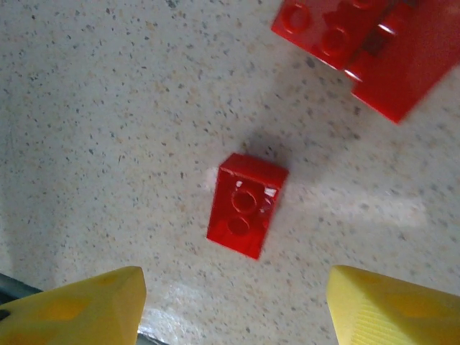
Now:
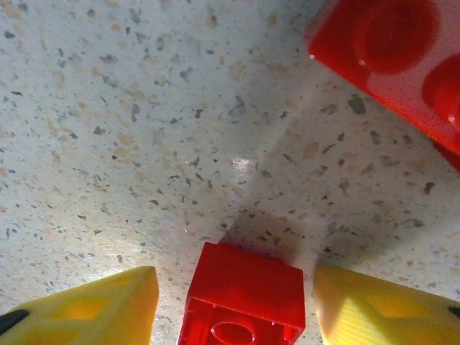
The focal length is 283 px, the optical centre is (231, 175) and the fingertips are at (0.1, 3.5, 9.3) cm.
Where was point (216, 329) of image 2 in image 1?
[234, 199]
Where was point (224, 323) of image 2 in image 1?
[239, 192]
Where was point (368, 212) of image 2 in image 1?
[326, 130]
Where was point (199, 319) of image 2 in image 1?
[224, 191]
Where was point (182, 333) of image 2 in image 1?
[214, 201]
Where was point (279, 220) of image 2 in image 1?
[276, 138]
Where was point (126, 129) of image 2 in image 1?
[195, 84]
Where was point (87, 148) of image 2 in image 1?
[173, 97]
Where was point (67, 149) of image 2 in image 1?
[163, 98]
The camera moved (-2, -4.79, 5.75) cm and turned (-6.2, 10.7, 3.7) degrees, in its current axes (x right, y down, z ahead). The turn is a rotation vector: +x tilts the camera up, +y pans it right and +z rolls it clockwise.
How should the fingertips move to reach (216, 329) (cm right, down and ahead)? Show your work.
In image 1: (234, 199)
Lens distortion: small
With the camera's turn undone = (234, 199) rotated by (6.2, -10.7, -3.7) degrees = (181, 170)
Shift in y = 170 - 329 = -159 px
Pixels from centre = 170 - 175 = -5 px
Depth = (focal length * move down - pixels from centre * move ahead) / shift = (283 * (-4.79) - (-5) * 5.75) / (-159) = (-1355.57 - (-28.75)) / (-159) = -1326.82 / (-159) = 8.3 cm
Right of the camera = (x - centre x) * depth / focal length = (216 - 231) * 8.3 / 283 = -0.4 cm
Down from the camera = (y - centre y) * depth / focal length = (329 - 175) * 8.3 / 283 = 4.5 cm
From the fingertips = (right, down, depth) - fingertips = (-0.4, 4.5, 8.3) - (0.1, 3.5, 9.3) = (-0.5, 1.0, -1.0) cm
Between the fingers? yes
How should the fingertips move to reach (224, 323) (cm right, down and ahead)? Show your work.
In image 1: (239, 192)
Lens distortion: small
With the camera's turn undone = (239, 192) rotated by (6.2, -10.7, -3.7) degrees = (186, 162)
Shift in y = 162 - 323 = -161 px
Pixels from centre = 162 - 175 = -13 px
Depth = (focal length * move down - pixels from centre * move ahead) / shift = (283 * (-4.79) - (-13) * 5.75) / (-161) = (-1355.57 - (-74.75)) / (-161) = -1280.82 / (-161) = 8.0 cm
Right of the camera = (x - centre x) * depth / focal length = (224 - 231) * 8.0 / 283 = -0.2 cm
Down from the camera = (y - centre y) * depth / focal length = (323 - 175) * 8.0 / 283 = 4.2 cm
From the fingertips = (right, down, depth) - fingertips = (-0.2, 4.2, 8.0) - (0.1, 3.5, 9.3) = (-0.3, 0.7, -1.3) cm
Between the fingers? yes
